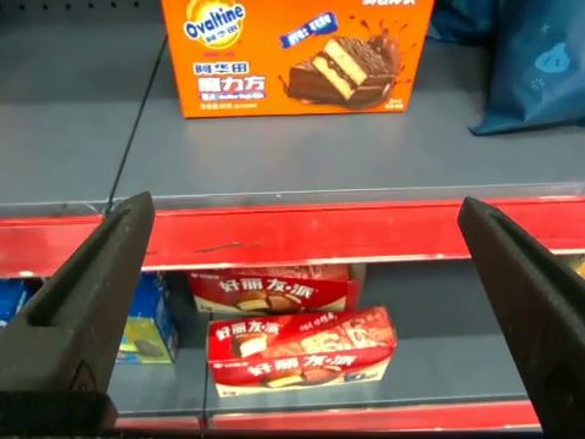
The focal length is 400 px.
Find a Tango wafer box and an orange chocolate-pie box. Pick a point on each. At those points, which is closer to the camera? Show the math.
Tango wafer box: pixel (297, 351), depth ~ 49.6 cm
Orange chocolate-pie box: pixel (284, 290), depth ~ 58.6 cm
Depths: 49.6 < 58.6
Closer: Tango wafer box
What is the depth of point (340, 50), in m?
0.275
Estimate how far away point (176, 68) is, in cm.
28.0
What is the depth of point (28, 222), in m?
0.246
